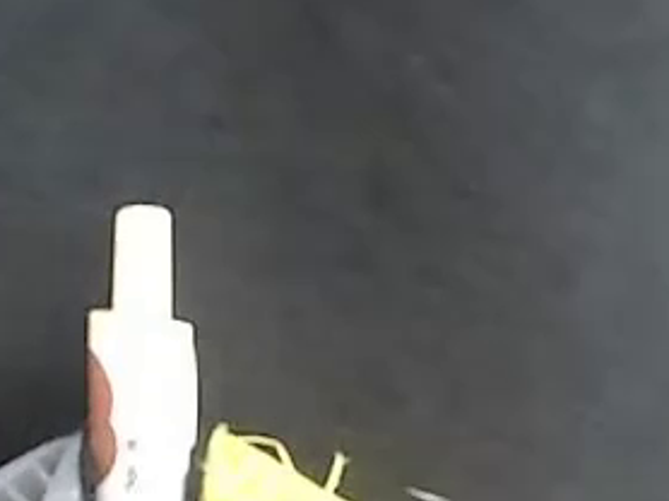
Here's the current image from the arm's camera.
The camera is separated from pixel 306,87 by 18.7 cm.
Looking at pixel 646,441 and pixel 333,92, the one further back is pixel 646,441.
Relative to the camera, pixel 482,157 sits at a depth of 20.6 cm.
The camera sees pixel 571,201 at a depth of 21.6 cm.
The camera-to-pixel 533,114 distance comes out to 21.0 cm.
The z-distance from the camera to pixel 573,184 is 21.6 cm.
